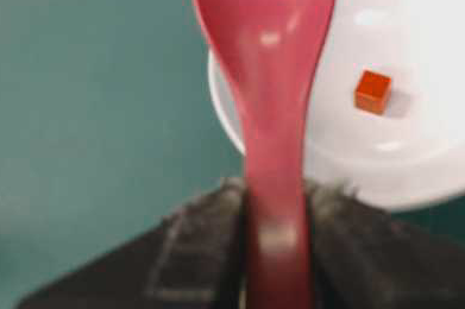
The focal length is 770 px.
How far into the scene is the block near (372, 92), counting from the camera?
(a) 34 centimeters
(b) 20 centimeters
(a)
